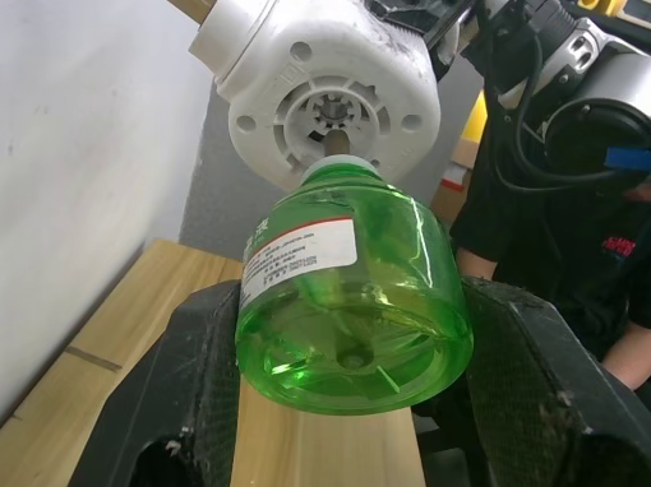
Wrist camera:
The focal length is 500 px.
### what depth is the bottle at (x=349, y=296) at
0.078 metres.

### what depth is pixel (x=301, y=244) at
0.084 metres.

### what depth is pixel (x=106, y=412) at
0.062 metres.

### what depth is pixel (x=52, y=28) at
0.273 metres.

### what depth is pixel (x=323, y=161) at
0.115 metres.

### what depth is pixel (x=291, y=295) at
0.079 metres.

